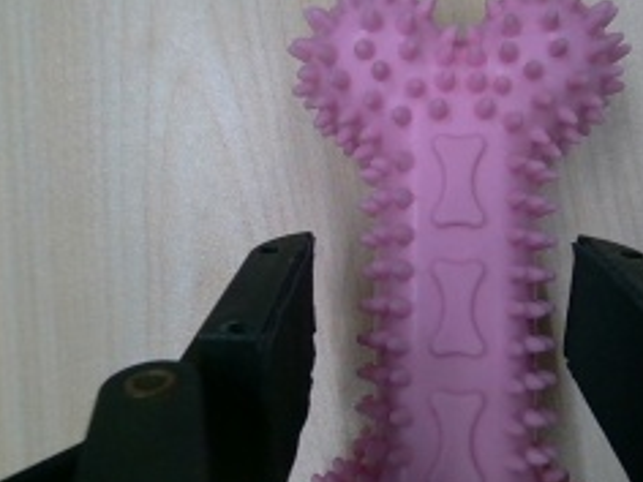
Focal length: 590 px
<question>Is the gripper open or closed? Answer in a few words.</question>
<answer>It is open.</answer>
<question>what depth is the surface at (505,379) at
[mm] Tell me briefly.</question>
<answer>Approximately 91 mm.</answer>
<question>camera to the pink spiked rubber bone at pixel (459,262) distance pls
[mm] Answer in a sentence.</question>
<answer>Its depth is about 94 mm.</answer>
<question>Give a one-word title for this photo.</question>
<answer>Chewtoy</answer>
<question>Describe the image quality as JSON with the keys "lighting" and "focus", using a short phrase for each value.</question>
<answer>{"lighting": "dim and soft", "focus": "slightly soft"}</answer>
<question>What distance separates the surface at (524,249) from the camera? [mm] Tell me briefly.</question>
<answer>Roughly 94 mm.</answer>
